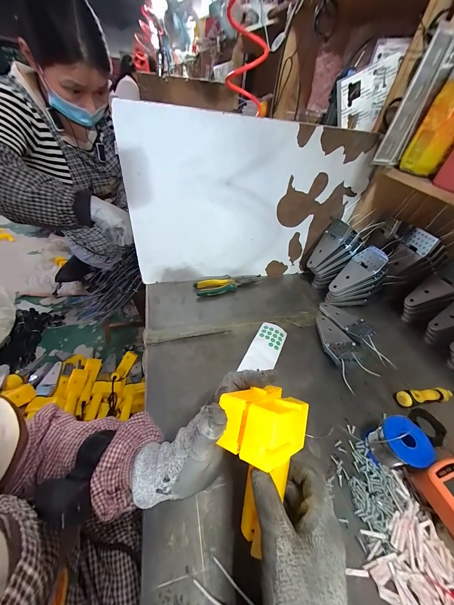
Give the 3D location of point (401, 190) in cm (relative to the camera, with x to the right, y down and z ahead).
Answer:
(38.7, -24.9, 49.5)

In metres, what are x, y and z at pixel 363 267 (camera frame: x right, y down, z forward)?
(0.329, -0.084, 0.539)

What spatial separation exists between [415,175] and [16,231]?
2.798 metres

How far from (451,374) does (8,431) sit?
774mm

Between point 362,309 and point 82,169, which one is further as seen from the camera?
point 82,169

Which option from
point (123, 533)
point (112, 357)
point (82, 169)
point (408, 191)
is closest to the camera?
point (123, 533)

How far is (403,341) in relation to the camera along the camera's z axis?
1.727 feet

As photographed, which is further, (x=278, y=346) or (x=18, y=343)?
(x=18, y=343)

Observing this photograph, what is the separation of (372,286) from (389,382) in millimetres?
232

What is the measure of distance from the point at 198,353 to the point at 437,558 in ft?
1.350

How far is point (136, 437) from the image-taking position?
0.873 feet

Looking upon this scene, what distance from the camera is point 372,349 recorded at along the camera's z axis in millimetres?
480

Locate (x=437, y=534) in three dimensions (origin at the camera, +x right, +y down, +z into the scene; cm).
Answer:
(26.5, 29.1, 28.0)

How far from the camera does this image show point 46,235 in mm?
1954

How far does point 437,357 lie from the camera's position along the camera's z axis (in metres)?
0.506

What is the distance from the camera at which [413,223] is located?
562 millimetres

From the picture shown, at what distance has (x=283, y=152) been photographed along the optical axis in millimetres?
440

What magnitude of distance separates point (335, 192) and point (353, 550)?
62.7 cm

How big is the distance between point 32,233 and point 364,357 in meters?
2.611

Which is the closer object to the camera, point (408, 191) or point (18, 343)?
point (408, 191)

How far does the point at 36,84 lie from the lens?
60.5 centimetres

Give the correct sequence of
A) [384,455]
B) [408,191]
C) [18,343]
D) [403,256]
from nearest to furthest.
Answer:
[384,455], [408,191], [403,256], [18,343]

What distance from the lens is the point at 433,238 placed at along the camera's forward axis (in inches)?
19.80
